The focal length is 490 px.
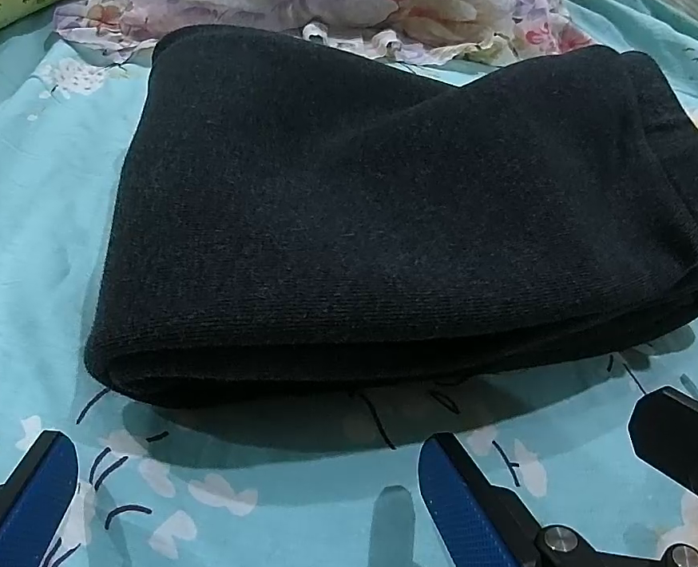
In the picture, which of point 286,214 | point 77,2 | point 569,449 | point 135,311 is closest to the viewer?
point 135,311

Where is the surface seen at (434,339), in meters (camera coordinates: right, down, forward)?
(0.023, 0.014, 0.127)

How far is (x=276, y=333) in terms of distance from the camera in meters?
0.11

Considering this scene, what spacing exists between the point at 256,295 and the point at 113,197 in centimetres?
13.3

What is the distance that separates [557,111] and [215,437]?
6.27 inches

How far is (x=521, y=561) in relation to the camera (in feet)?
0.23

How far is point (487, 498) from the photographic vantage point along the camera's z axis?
89mm

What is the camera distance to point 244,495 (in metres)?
0.12

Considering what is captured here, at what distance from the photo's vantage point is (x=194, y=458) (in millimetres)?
126

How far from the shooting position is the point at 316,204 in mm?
132

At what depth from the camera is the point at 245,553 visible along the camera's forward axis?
0.11 meters

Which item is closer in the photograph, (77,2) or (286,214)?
(286,214)

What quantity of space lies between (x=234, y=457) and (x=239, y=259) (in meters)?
0.06

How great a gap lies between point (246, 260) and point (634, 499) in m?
0.15

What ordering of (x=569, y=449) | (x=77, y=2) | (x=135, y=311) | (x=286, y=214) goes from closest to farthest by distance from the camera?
(x=135, y=311), (x=286, y=214), (x=569, y=449), (x=77, y=2)

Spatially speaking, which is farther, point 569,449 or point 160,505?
point 569,449

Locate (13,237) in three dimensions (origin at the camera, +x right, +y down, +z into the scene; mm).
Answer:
(-141, -21, 174)

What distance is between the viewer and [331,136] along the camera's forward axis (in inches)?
6.25

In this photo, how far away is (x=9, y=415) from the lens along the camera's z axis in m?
0.12

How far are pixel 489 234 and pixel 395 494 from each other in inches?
3.01

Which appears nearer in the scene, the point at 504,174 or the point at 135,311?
the point at 135,311

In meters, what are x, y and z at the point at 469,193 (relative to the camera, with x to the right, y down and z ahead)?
(0.036, -0.026, 0.141)

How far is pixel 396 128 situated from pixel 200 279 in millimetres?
84
